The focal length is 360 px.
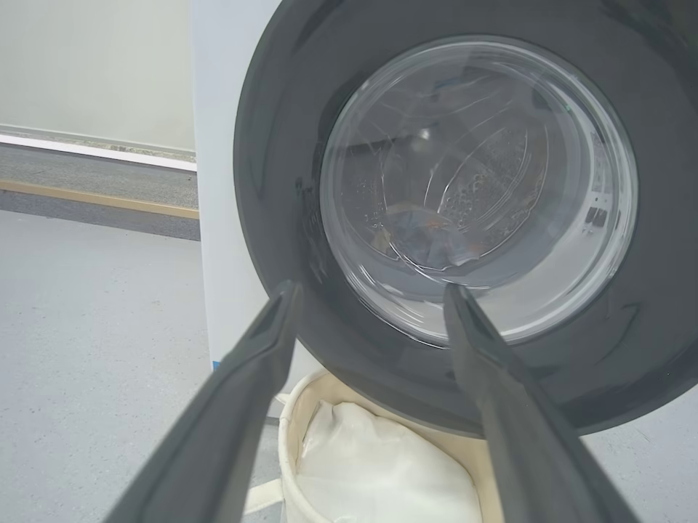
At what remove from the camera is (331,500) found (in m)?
0.47

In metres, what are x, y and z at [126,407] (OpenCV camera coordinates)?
(-0.401, 0.264, 0.683)

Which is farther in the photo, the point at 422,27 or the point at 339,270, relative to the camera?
the point at 339,270

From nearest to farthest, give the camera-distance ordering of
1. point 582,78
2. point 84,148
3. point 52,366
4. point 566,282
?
point 582,78, point 566,282, point 52,366, point 84,148

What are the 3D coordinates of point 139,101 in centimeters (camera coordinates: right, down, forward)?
(-72.8, -56.2, 129.0)

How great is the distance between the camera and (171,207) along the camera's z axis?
3.871 feet

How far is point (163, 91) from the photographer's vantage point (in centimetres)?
126.2

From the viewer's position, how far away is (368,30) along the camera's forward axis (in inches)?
13.36

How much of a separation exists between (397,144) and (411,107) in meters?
0.05

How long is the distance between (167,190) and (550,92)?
4.049 feet

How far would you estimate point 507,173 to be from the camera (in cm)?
43.3

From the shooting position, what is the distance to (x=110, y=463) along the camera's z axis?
0.59 meters

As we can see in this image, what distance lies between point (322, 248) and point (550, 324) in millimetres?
322

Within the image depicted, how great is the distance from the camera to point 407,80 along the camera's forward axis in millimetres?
375

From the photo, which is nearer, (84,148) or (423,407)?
(423,407)

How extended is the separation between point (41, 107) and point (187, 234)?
763 millimetres

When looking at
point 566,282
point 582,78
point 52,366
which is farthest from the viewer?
point 52,366

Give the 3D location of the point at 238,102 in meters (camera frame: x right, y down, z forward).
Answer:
(-0.111, -0.162, 0.369)

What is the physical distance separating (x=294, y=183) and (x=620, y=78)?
13.70 inches

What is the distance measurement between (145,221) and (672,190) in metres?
1.36

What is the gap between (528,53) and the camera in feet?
1.10

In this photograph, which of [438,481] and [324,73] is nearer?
[324,73]

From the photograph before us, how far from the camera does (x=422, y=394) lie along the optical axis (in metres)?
0.44
